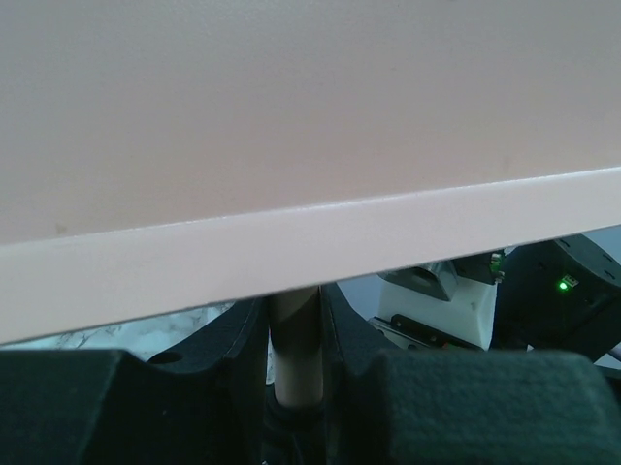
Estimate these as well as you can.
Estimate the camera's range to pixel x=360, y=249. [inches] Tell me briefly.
Looking through the camera, pixel x=360, y=249 is about 3.3 inches away.

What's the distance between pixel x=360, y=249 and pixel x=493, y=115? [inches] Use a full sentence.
In the real scene, pixel x=360, y=249 and pixel x=493, y=115 are separated by 2.0 inches, point to point.

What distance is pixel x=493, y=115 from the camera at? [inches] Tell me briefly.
The depth at pixel x=493, y=115 is 3.8 inches.

